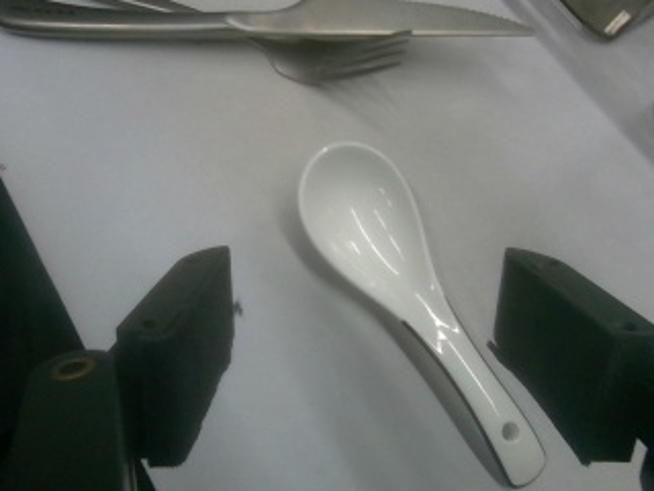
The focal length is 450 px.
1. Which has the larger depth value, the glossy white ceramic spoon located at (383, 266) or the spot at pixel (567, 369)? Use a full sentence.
Of the glossy white ceramic spoon located at (383, 266) and the spot at pixel (567, 369), the more remote from the camera is the glossy white ceramic spoon located at (383, 266).
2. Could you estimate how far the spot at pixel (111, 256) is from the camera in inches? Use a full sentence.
From where the picture was taken, the spot at pixel (111, 256) is about 6.6 inches away.
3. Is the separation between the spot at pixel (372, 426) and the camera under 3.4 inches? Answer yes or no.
No
